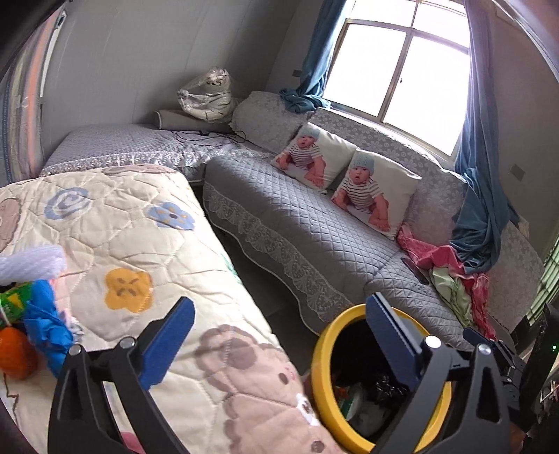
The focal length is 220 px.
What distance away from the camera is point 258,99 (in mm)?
1640

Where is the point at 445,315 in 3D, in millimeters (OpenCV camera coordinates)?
(560, 264, 529)

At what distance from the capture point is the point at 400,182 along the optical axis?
2.962 ft

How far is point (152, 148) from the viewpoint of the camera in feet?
2.931

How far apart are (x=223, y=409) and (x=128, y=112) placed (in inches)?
79.83

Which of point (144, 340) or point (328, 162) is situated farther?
point (328, 162)

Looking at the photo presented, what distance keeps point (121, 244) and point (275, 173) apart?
945 millimetres

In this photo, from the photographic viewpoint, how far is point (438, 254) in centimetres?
71.7

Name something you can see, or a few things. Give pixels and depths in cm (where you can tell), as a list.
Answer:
- green packet [13,300]
- grey quilted corner sofa [307,224]: 72.9 cm
- quilt [146,245]: 23.8 cm
- blue crumpled scrap [45,325]
- white wad [30,261]
- bin [320,362]: 22.4 cm

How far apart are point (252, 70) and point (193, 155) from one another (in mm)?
1489

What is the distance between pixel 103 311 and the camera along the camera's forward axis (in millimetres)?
152

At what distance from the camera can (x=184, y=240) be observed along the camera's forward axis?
0.912ft

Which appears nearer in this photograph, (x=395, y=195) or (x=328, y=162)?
(x=395, y=195)

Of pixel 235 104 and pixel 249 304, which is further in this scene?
pixel 235 104

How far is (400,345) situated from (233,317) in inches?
7.25

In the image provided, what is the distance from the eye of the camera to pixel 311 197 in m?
0.989

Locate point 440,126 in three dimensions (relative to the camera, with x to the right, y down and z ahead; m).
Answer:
(1.236, -0.859, 1.135)

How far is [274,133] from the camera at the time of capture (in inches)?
58.96
